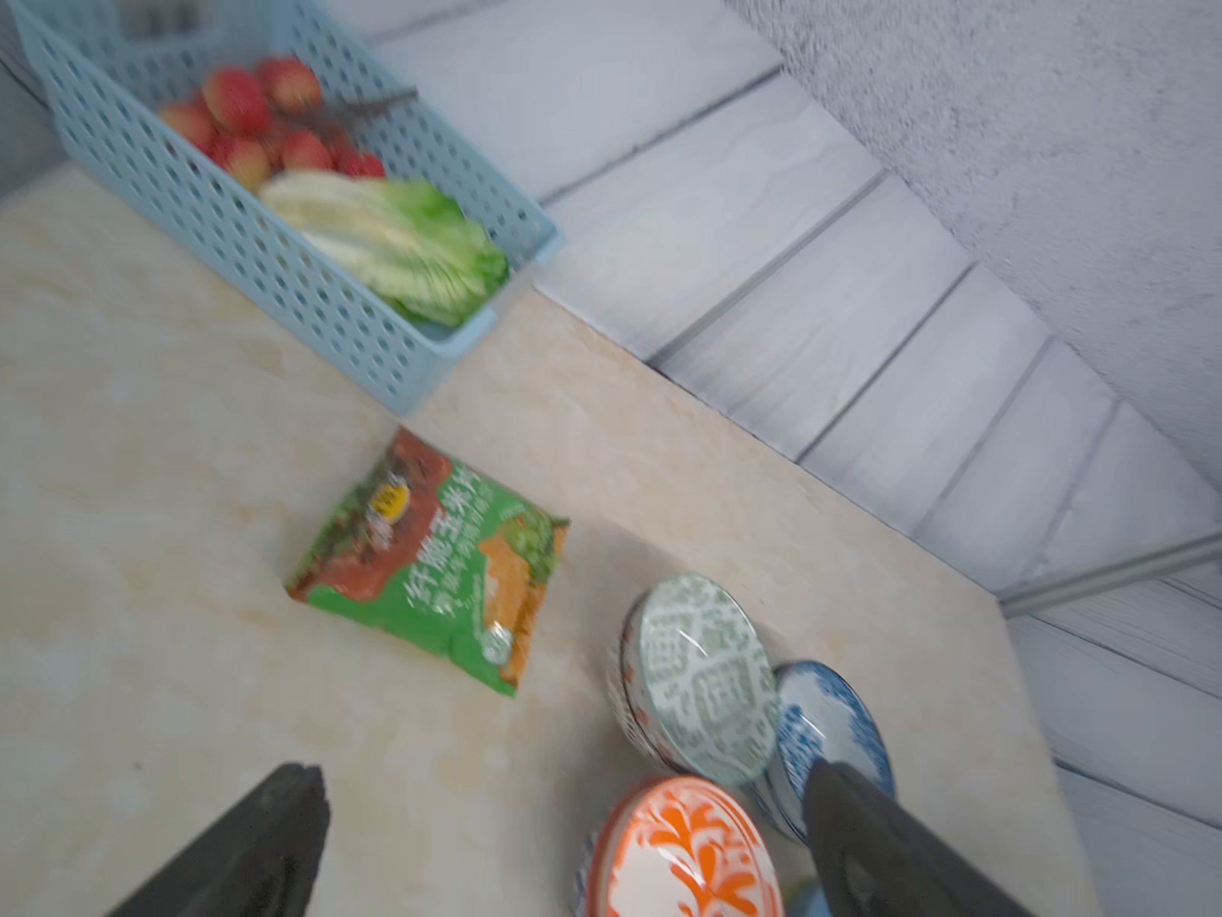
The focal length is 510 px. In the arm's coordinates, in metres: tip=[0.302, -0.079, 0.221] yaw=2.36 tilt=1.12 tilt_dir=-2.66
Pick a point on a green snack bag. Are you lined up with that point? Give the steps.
Green snack bag: at (431, 558)
Going straight down, the gripper lands at: (312, 808)
Gap right in the picture ≈ 0.033 m
Gap up in the picture ≈ 0.114 m
Picture right, in the arm's axes = (cos(yaw), sin(yaw)) = (cos(2.36), sin(2.36)) = (-0.710, 0.704)
Picture up, in the arm's axes = (-sin(yaw), cos(yaw)) = (-0.704, -0.710)
Move = gap right · picture right + gap up · picture up = 0.033 · (-0.710, 0.704) + 0.114 · (-0.704, -0.710) = (-0.104, -0.058) m
New position = tip + move = (0.302, -0.079) + (-0.104, -0.058) = (0.198, -0.137) m
Length of the move = √((-0.104)² + (-0.058)²) = 0.119 m
Lined up (within 0.02 m)? 0.119 ≥ 0.02, so no
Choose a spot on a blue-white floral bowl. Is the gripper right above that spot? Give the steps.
Blue-white floral bowl: at (822, 717)
Going straight down, the gripper lands at: (312, 808)
Gap right in the picture ≈ 0.338 m
Gap up in the picture ≈ 0.056 m
Picture right, in the arm's axes = (cos(yaw), sin(yaw)) = (cos(2.36), sin(2.36)) = (-0.710, 0.704)
Picture up, in the arm's axes = (-sin(yaw), cos(yaw)) = (-0.704, -0.710)
Move = gap right · picture right + gap up · picture up = 0.338 · (-0.710, 0.704) + 0.056 · (-0.704, -0.710) = (-0.279, 0.198) m
New position = tip + move = (0.302, -0.079) + (-0.279, 0.198) = (0.023, 0.119) m
Length of the move = √((-0.279)² + 0.198²) = 0.342 m
Lined up (within 0.02 m)? 0.342 ≥ 0.02, so no
